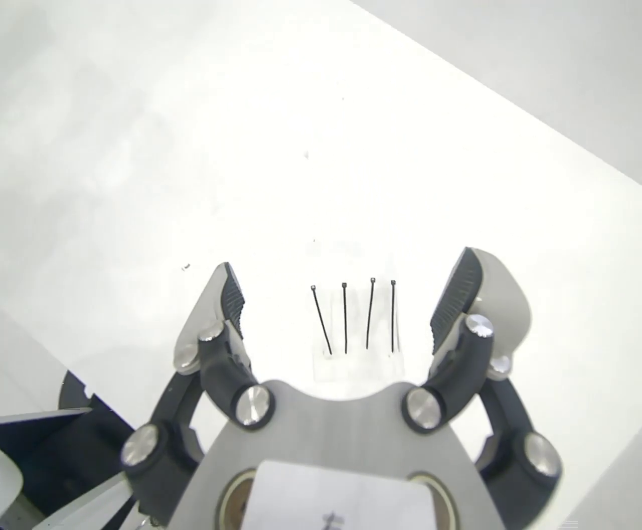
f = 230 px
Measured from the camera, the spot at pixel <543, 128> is 25 cm away.
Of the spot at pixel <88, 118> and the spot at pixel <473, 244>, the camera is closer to the spot at pixel <473, 244>.
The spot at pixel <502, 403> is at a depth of 7 cm.
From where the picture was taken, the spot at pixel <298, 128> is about 28 cm away.
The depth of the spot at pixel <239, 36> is 29 cm.
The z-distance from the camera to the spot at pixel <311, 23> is 28 cm.
